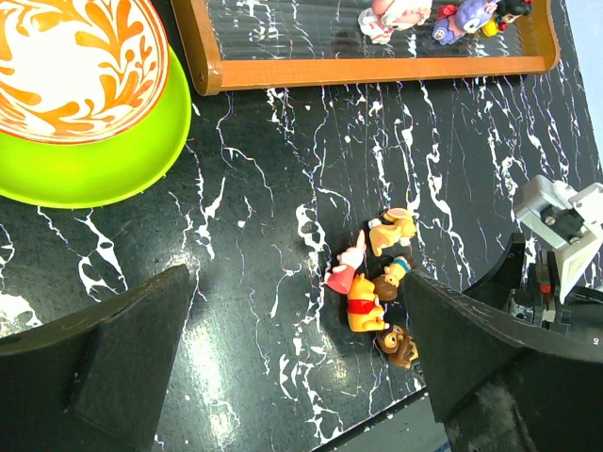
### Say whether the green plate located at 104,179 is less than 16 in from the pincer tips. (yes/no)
yes

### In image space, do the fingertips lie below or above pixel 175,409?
above

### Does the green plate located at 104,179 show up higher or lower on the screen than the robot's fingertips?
higher

